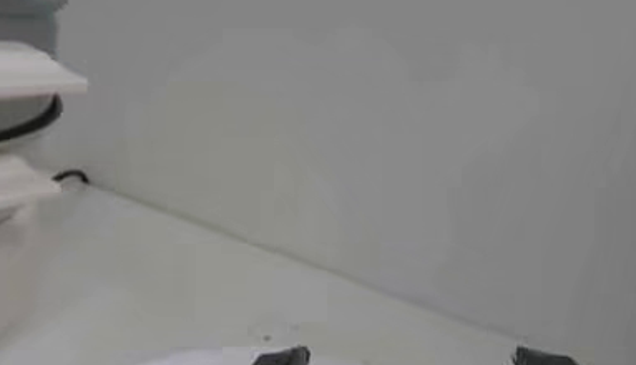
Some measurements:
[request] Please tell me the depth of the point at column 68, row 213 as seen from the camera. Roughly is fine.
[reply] Roughly 23 in
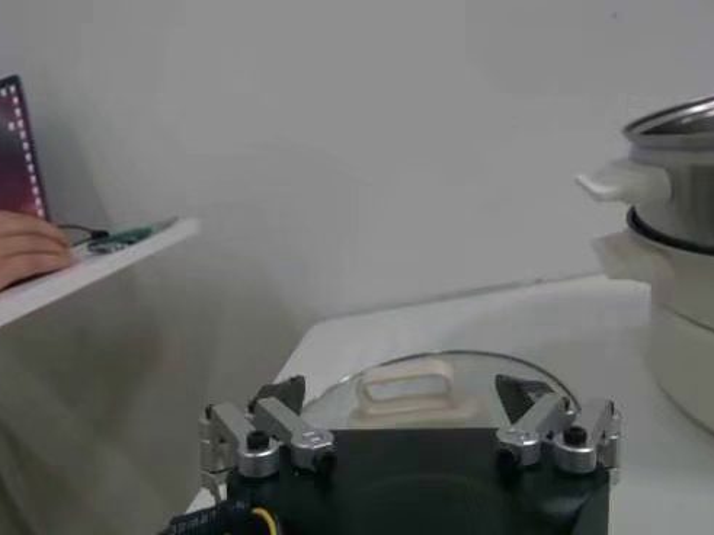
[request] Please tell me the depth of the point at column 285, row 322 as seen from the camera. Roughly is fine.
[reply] Roughly 31 in
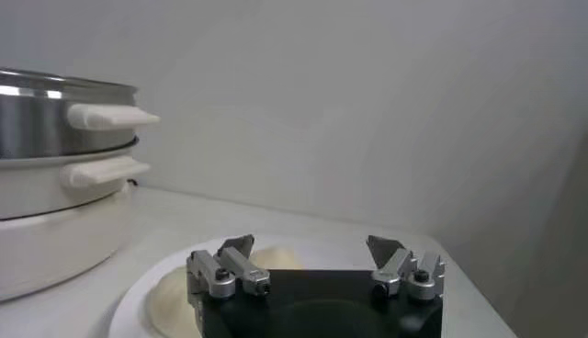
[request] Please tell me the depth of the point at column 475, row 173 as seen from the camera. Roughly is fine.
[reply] Roughly 23 in
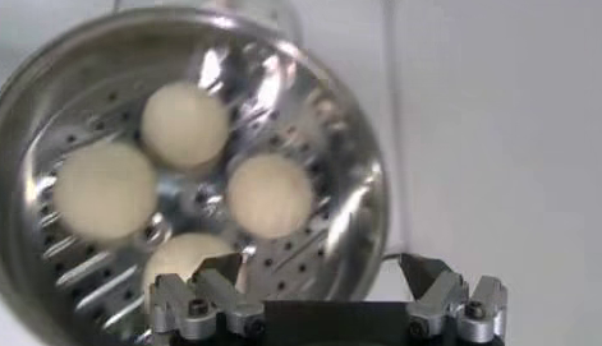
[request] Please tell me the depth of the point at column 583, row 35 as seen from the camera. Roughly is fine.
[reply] Roughly 15 in
